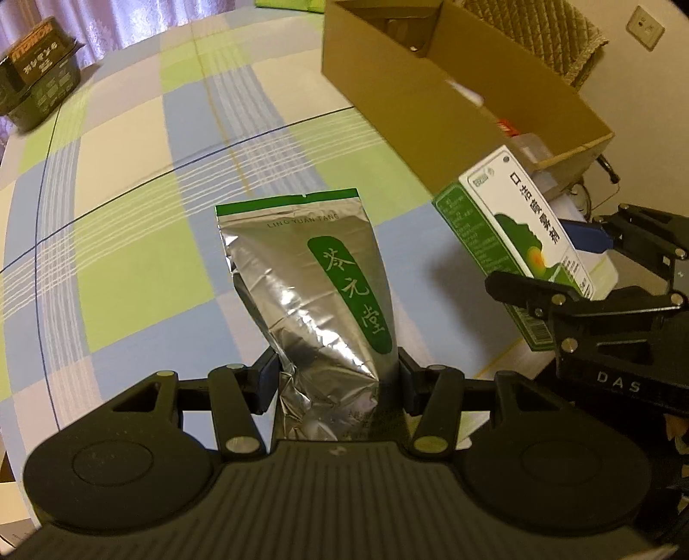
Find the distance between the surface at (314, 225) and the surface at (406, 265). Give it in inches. 6.7 in
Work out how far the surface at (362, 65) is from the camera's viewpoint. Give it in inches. 12.4 in
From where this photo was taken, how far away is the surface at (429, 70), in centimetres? 23.1 cm
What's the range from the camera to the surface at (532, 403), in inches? 3.0 in
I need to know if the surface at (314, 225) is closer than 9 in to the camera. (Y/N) Y
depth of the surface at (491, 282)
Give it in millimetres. 158 mm
